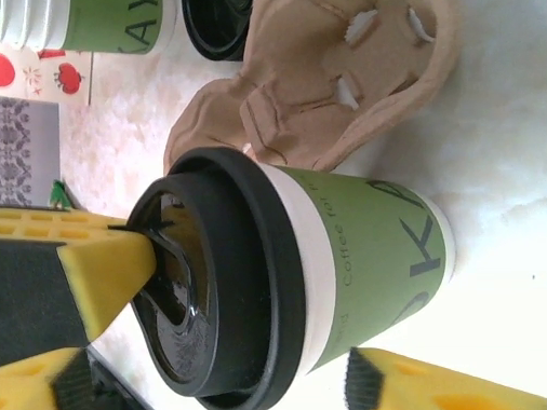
If the brown pulp cup carrier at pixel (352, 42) were pushed to the black lid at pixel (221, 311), would it move closer to the viewer or farther from the viewer?
closer
Which way along the image's horizontal axis does the black lid need to go to meet the brown pulp cup carrier? Reply with left or right.
right
To head to the black lid, should the brown pulp cup carrier move down or up in the image?
down
